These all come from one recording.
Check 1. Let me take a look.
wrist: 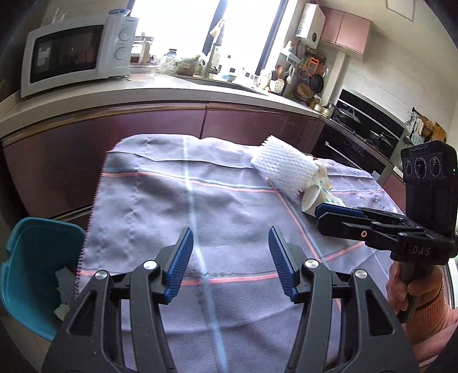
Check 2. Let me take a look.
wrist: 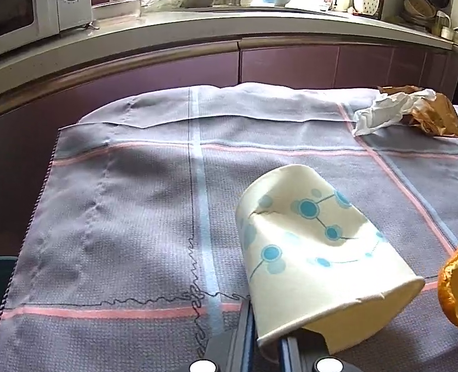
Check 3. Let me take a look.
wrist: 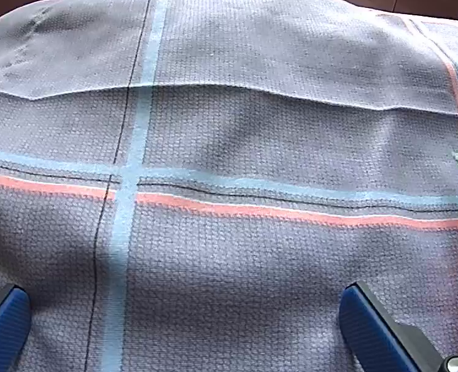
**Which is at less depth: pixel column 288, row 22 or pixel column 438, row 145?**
Pixel column 438, row 145.

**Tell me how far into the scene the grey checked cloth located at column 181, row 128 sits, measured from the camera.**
Around 5.6 in.

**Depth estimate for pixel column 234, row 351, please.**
Around 4.0 in.

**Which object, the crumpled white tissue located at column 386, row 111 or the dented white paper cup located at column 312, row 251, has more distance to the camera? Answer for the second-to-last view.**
The crumpled white tissue.

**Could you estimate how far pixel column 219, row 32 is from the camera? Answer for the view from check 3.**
Around 6.8 in.

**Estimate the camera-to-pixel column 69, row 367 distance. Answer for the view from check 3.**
Around 3.6 in.

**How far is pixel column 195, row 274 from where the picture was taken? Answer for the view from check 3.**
Around 4.3 in.

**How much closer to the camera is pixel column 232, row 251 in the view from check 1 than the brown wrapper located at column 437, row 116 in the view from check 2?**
4.7 in.

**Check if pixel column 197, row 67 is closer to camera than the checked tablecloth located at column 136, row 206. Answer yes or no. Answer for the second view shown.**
No.

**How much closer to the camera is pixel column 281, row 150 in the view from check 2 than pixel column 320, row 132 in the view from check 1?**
50.0 in.

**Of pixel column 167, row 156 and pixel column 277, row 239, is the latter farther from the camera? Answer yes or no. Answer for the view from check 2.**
No.

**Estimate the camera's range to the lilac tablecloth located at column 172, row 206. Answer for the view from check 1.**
Around 8.4 in.

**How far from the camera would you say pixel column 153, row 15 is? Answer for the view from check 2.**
Around 28.2 in.

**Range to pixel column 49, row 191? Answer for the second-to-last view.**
Around 8.7 in.

